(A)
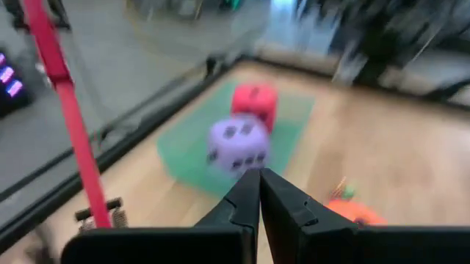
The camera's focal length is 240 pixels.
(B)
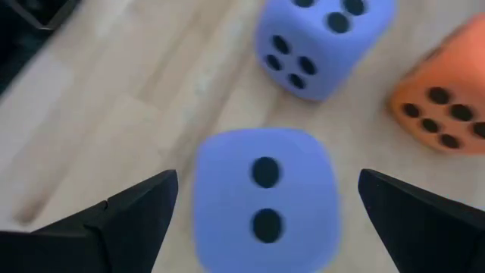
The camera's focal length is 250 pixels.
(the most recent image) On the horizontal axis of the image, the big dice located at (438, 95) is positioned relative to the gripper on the right.
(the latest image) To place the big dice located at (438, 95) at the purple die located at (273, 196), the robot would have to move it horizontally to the left in the image.
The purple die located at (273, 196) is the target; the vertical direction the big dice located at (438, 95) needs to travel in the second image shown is down.
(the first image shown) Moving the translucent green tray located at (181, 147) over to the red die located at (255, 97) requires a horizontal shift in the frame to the right.
